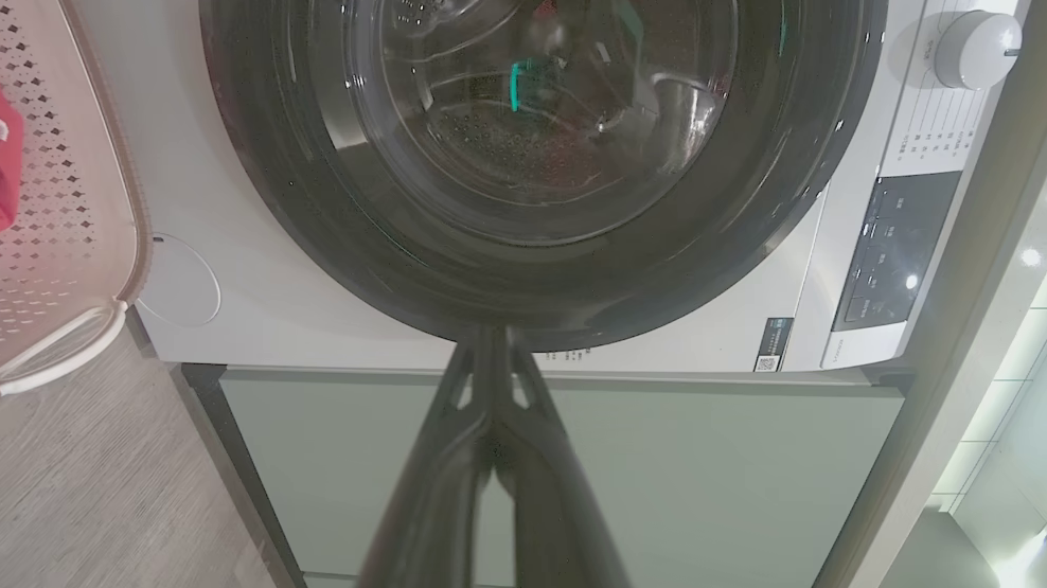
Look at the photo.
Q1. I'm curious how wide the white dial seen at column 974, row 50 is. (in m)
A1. Side to side, the width of the white dial seen at column 974, row 50 is about 0.059 m.

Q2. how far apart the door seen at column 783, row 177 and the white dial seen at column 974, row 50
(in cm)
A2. The vector from the door seen at column 783, row 177 to the white dial seen at column 974, row 50 has a length of 16.6 cm.

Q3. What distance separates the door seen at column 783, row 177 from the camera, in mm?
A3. The camera sees the door seen at column 783, row 177 at a depth of 408 mm.

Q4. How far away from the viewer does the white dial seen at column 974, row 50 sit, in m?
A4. In this image, the depth of the white dial seen at column 974, row 50 is roughly 0.376 m.

